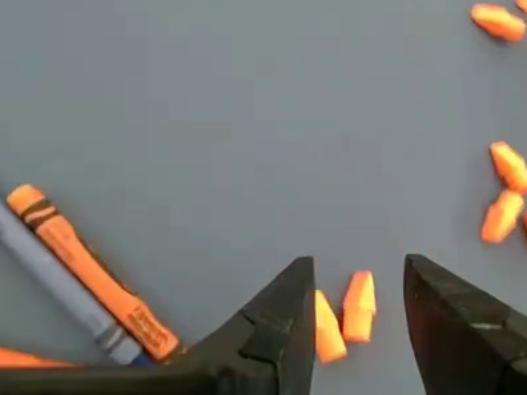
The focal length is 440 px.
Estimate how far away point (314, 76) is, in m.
0.177
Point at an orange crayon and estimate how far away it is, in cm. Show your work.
Position in the image: (29, 202)
Endpoints: (16, 188), (169, 354)
Apparent size = sqrt((169 - 16)^2 + (354 - 188)^2) = 226 px
True size: about 6.8 cm
Distance = focal length * true size / apparent size = 440 * 6.8 / 226 = 13.2 cm
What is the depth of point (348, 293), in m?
0.164
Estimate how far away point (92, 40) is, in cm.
14.9
